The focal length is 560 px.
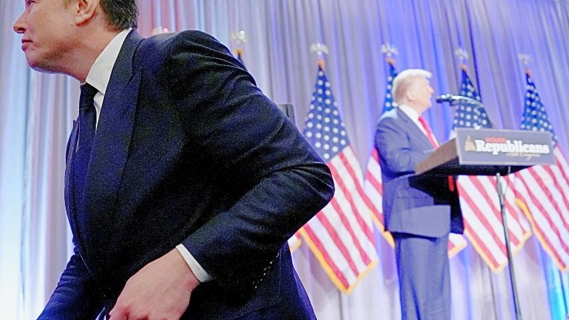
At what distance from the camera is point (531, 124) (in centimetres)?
548

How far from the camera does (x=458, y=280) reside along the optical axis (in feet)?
15.9

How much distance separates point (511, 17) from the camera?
232 inches

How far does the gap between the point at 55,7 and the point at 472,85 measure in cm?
496

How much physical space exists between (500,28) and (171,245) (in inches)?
226

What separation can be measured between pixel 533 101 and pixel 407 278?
328 centimetres

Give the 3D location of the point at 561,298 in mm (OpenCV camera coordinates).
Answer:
(2460, 1231, 5127)

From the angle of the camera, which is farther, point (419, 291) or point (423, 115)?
point (423, 115)

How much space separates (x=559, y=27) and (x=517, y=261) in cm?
263

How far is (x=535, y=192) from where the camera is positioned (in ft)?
17.0

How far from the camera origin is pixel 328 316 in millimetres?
4419

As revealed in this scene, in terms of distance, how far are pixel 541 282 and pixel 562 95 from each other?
191 cm

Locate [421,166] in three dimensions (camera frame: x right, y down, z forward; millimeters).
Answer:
(719, 34, 2998)

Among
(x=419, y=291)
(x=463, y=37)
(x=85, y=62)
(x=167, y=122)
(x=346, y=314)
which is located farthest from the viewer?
(x=463, y=37)

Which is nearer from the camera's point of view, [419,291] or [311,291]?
[419,291]

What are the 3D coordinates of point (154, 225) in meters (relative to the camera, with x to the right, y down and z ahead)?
(-0.18, 0.09, 0.75)

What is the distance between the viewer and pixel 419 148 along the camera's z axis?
3.31 meters

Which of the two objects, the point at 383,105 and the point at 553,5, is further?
the point at 553,5

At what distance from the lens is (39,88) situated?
13.7 ft

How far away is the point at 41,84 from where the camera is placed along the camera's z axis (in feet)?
13.7

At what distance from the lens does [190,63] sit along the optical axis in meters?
0.76

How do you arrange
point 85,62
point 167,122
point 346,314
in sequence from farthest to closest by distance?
point 346,314 > point 85,62 > point 167,122

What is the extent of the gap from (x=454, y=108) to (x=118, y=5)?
182 inches
